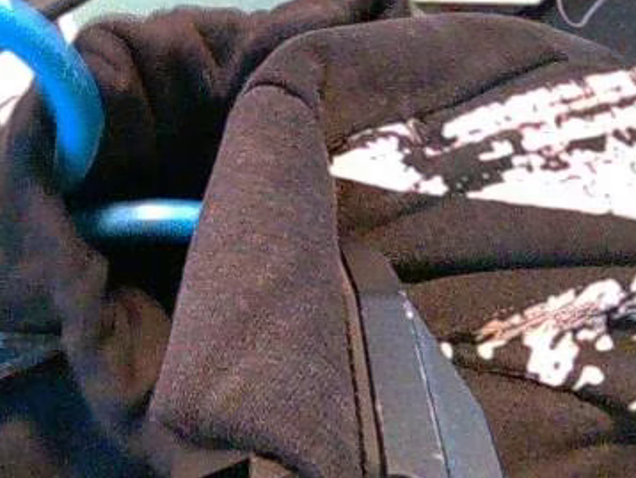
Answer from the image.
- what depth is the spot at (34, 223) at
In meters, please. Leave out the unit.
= 0.101
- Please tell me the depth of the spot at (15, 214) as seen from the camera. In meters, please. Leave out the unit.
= 0.104
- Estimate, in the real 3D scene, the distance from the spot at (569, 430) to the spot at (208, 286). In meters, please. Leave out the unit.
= 0.079
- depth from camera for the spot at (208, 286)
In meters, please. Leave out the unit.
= 0.077
